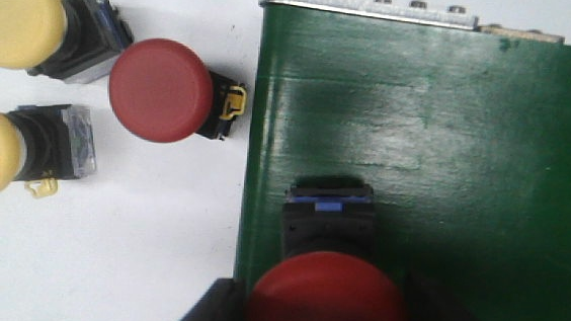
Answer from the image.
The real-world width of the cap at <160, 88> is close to 3.7 cm.
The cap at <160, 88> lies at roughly 18.4 cm from the camera.
